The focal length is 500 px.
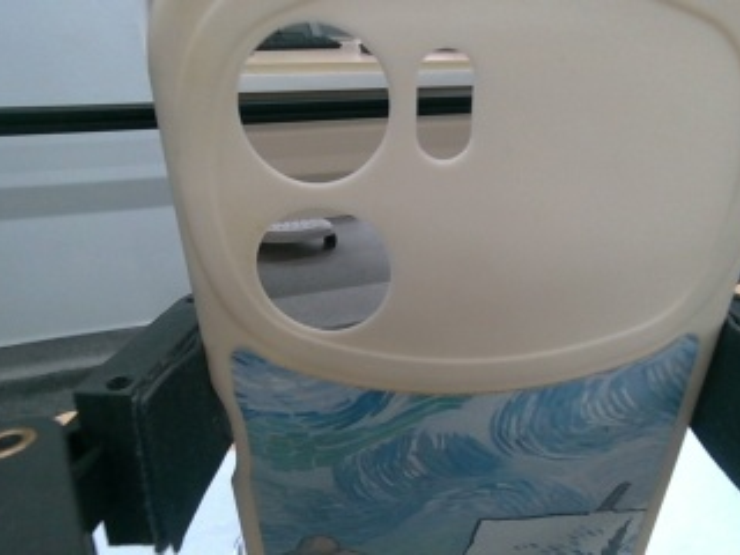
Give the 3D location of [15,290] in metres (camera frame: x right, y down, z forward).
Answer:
(-0.861, 0.031, 1.278)

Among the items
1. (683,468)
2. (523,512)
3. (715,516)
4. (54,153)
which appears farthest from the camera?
(54,153)

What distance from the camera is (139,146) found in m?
1.21

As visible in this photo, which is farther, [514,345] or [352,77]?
[352,77]

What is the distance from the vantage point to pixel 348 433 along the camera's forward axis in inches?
2.88

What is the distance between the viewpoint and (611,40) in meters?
0.05

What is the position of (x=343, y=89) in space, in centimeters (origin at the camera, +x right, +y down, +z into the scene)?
(-6.4, -46.7, 124.8)

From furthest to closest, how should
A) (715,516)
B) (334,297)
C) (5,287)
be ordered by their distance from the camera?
(334,297)
(5,287)
(715,516)

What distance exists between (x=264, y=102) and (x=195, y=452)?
0.95 meters

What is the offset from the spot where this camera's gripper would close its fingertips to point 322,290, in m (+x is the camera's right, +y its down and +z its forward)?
(-0.176, 0.036, 1.620)

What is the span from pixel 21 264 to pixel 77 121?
54.8 centimetres

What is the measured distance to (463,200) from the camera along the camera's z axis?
6.2cm

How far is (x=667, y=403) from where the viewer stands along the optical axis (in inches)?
2.88

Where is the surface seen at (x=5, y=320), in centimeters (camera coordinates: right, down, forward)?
(-90.6, 10.7, 131.1)

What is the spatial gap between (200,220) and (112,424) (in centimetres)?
2.8

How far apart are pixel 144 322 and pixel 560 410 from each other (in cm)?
151.0

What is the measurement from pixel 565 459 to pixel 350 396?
3.4 centimetres

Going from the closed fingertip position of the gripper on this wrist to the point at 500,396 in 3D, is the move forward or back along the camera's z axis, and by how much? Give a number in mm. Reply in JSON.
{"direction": "back", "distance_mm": 42}

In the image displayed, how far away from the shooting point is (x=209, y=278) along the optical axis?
2.64 inches

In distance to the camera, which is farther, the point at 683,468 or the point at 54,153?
the point at 54,153

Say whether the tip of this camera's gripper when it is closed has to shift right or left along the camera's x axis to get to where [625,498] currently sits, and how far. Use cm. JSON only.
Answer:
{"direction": "right", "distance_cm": 2.4}

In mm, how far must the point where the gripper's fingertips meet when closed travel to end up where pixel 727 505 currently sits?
328

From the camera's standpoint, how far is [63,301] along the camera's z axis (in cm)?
132.9

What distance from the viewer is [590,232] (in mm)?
63

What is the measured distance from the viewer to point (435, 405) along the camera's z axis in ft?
0.23

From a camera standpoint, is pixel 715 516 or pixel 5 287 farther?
pixel 5 287
